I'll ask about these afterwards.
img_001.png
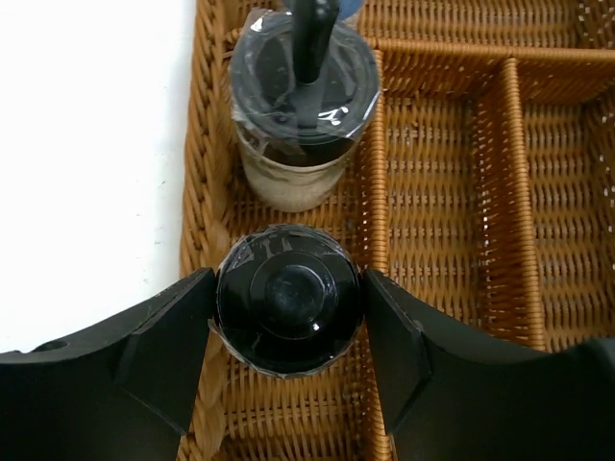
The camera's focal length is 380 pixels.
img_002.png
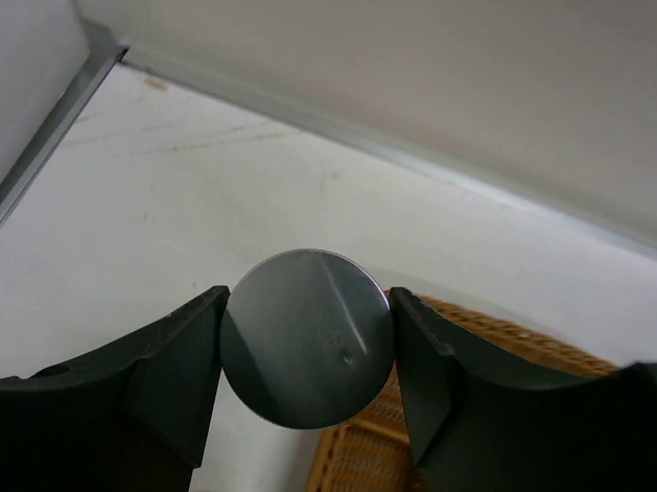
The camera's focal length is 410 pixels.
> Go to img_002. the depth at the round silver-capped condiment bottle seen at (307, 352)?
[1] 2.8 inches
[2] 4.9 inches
2
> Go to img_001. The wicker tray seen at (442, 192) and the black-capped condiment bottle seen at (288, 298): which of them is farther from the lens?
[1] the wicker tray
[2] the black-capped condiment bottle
1
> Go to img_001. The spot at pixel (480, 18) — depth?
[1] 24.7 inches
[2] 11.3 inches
2
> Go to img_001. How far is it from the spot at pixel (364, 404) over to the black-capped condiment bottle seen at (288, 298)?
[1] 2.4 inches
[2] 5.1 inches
2
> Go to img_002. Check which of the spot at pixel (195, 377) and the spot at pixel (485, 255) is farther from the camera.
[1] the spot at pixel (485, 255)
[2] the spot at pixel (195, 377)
1
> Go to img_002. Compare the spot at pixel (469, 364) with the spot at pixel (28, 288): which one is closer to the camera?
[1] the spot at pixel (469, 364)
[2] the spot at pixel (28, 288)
1
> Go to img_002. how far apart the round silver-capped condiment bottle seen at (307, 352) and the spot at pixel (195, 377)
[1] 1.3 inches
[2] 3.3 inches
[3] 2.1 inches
1
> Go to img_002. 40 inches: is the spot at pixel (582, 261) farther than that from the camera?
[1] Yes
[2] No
2
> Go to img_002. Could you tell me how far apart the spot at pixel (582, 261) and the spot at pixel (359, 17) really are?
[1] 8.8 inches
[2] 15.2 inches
2
